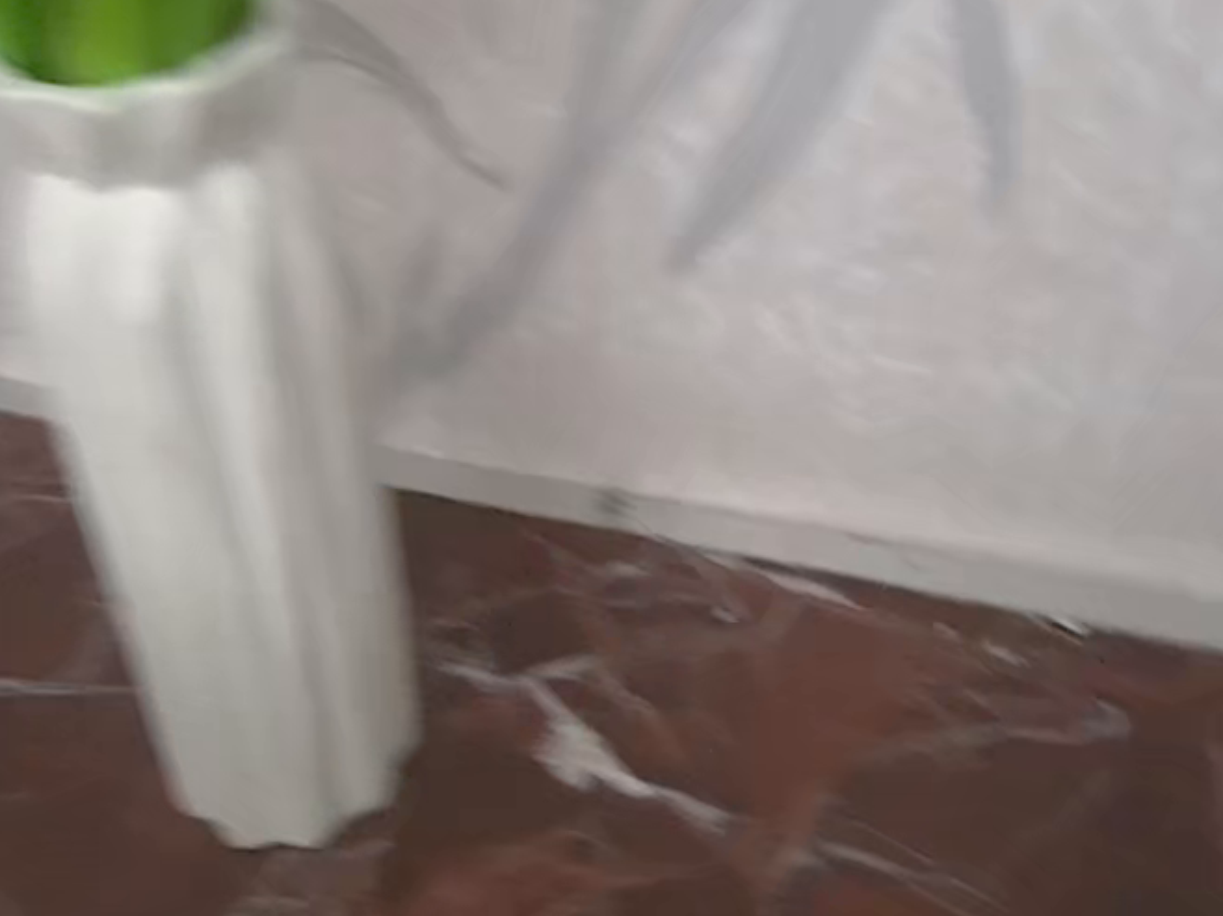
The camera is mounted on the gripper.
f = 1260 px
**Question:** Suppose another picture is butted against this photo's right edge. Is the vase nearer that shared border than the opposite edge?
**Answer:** No

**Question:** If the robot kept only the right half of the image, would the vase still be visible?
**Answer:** No

